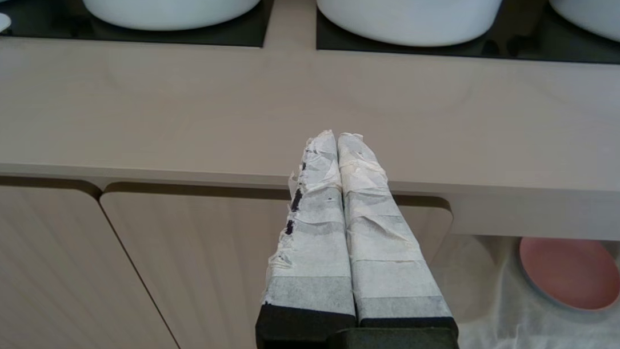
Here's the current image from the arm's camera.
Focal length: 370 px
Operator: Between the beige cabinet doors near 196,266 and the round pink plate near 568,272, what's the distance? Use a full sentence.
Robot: Between the beige cabinet doors near 196,266 and the round pink plate near 568,272, the distance is 762 mm.
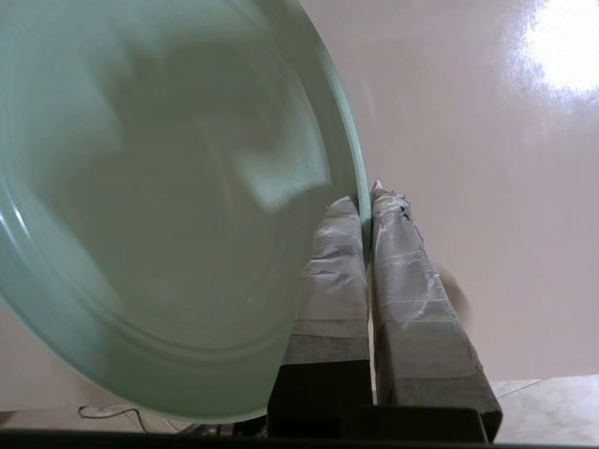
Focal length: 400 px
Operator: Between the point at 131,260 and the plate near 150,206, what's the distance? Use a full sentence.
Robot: Between the point at 131,260 and the plate near 150,206, the distance is 35 mm.
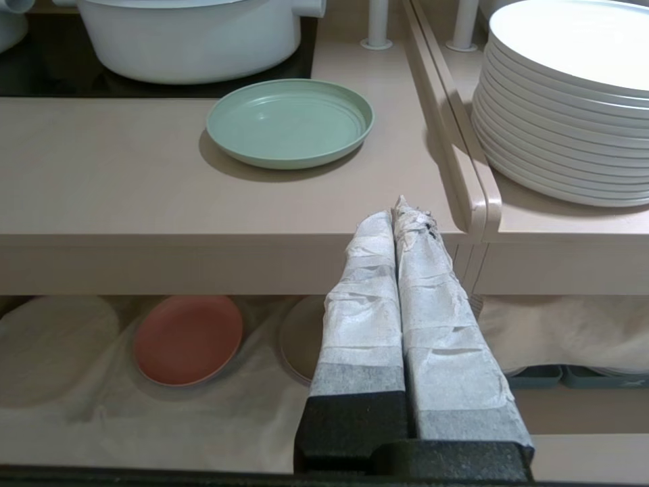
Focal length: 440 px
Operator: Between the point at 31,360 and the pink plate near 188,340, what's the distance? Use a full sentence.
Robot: Between the point at 31,360 and the pink plate near 188,340, the distance is 272 mm.
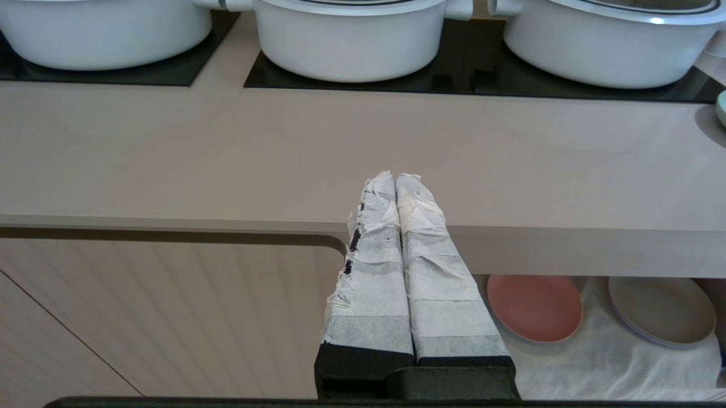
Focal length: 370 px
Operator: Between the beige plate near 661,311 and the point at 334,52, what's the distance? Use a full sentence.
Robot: Between the beige plate near 661,311 and the point at 334,52, the distance is 829 mm.
